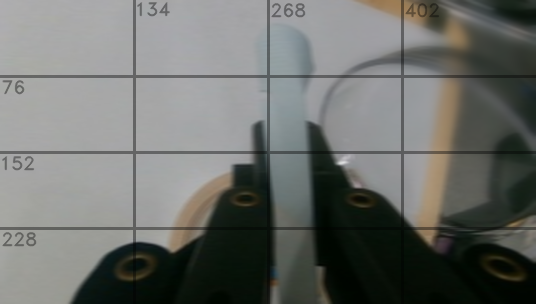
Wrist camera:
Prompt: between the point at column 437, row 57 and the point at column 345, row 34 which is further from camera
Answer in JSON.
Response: {"value": "point at column 345, row 34"}

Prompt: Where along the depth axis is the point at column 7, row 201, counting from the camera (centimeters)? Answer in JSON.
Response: {"value_cm": 22.5}

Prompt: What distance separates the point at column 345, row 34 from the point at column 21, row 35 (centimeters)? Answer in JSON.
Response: {"value_cm": 25.8}

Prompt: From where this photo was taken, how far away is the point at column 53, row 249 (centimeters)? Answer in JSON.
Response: {"value_cm": 22.2}

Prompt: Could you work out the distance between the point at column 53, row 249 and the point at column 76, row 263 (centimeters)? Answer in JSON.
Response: {"value_cm": 1.8}

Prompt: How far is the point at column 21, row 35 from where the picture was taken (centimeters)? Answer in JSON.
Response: {"value_cm": 25.3}

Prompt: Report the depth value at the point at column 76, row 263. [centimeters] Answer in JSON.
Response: {"value_cm": 22.3}

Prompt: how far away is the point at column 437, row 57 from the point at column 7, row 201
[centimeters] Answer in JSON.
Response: {"value_cm": 26.4}

